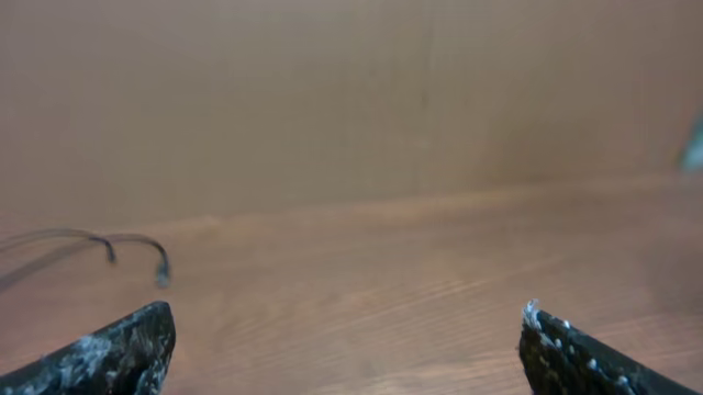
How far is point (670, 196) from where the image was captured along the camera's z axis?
27.61 inches

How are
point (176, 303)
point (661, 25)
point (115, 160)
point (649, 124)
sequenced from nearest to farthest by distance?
point (176, 303) < point (115, 160) < point (661, 25) < point (649, 124)

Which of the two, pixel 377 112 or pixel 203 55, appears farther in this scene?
pixel 377 112

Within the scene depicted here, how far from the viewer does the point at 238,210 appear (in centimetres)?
62.0

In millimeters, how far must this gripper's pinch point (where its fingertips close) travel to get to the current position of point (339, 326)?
312

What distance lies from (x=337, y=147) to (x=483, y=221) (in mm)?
280

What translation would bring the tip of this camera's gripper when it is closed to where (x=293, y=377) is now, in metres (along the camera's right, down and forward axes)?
(-0.054, 0.133, 0.234)

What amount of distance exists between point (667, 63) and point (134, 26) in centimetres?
97.0

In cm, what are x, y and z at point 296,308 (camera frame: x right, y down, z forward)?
(-6.6, 12.7, 41.2)

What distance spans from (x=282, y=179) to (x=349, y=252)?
190 mm

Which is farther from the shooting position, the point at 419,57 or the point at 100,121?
the point at 419,57

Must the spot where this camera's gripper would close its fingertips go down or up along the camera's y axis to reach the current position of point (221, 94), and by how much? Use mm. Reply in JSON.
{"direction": "up", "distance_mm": 192}

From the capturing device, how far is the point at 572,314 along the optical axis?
0.408 meters

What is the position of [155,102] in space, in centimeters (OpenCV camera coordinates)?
(-29.1, -14.2, 52.2)

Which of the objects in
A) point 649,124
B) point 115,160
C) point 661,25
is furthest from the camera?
point 649,124

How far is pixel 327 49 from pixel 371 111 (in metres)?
0.123

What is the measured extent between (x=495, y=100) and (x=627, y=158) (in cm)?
39.3

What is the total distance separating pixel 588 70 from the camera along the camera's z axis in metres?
0.683

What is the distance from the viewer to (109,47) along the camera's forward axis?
48.1 centimetres

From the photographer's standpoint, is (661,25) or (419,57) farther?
(661,25)

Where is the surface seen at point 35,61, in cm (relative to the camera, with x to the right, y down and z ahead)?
(-42.0, -18.1, 46.8)

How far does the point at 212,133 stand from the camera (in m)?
0.560

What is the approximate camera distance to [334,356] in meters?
0.353

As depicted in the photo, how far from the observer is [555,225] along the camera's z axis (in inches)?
23.34

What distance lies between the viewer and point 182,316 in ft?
1.303

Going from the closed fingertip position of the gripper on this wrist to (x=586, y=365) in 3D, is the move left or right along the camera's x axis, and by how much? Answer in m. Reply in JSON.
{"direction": "right", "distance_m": 0.047}

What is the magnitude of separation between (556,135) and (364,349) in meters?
0.612
